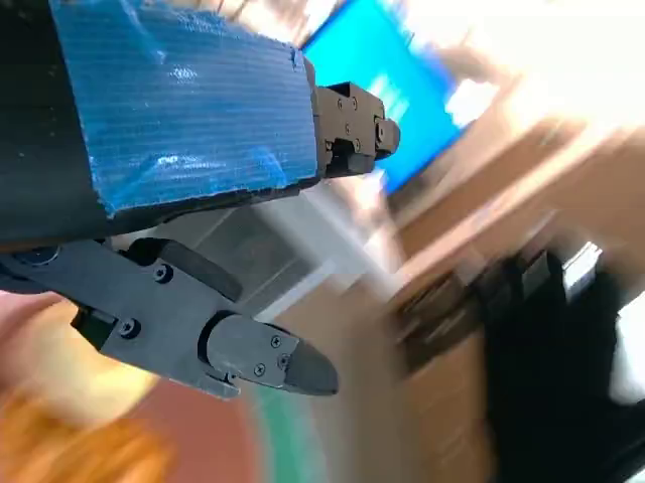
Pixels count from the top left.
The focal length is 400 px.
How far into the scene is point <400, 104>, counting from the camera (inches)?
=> 45.9
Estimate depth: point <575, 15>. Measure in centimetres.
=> 302.7
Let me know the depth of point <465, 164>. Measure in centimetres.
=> 406.3
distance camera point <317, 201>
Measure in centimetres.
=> 111.7
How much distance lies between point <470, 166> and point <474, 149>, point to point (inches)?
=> 7.0
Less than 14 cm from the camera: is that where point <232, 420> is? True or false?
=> false
